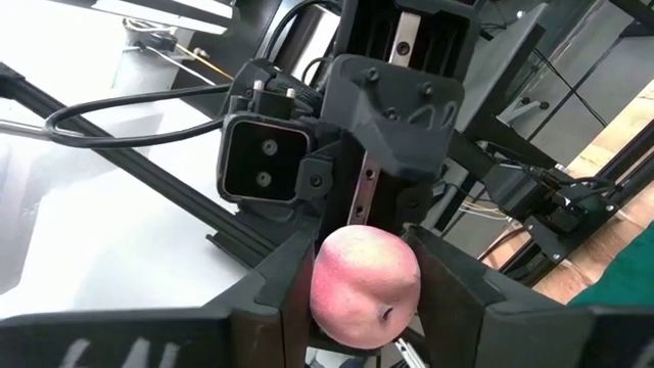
Measure how far pixel column 372, row 212 and the pink round fruit at pixel column 365, row 281 are from each other. (Unit: centimeters) Digits only.
6.9
Has the pink round fruit at pixel column 365, row 281 got more than 5 cm of space between it and the camera?
Yes.
Which is at less depth: pixel column 372, row 212 or pixel column 587, row 29?
pixel column 372, row 212
Checking: how far is pixel column 172, row 176 from my camera right now? (Unit: centimeters) Digits only.
62.2
So how far away from us is pixel column 111, row 54 in this picture? (Unit: centimeters) Digits only.
256.5
Is it pixel column 532, row 152 or pixel column 35, row 256 that's closer to the camera?
pixel column 532, row 152
For this image, determine the depth of pixel column 296, row 204. (Unit: centimeters) Digits only.
17.2
